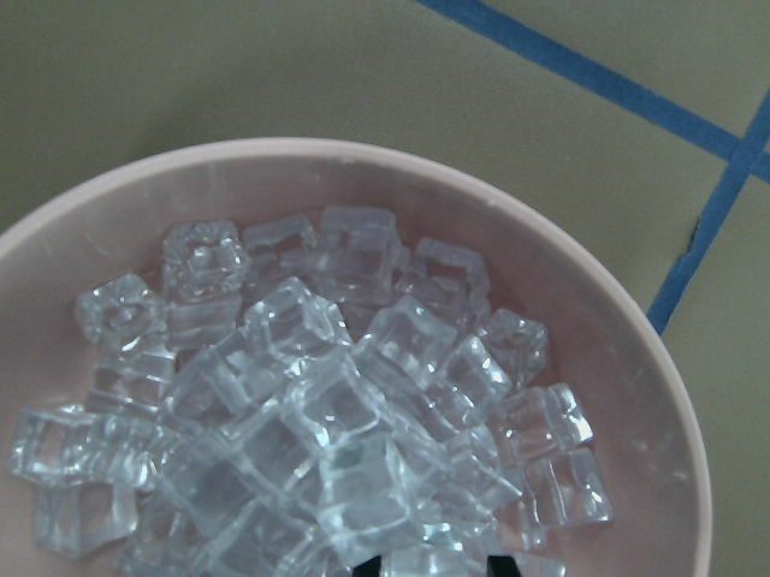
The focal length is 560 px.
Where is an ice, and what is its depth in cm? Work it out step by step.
Position in the image: (78, 517)
Edges: (34, 520), (136, 520)
Size in pixels = 136 − 34 = 102 px
Actual size ≈ 3.0 cm
Depth = focal length × actual size / size in pixels = 560 × 3.0 / 102 = 16.5 cm
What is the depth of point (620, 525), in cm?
16.6
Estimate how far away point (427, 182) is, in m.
0.121
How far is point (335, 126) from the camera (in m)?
0.208
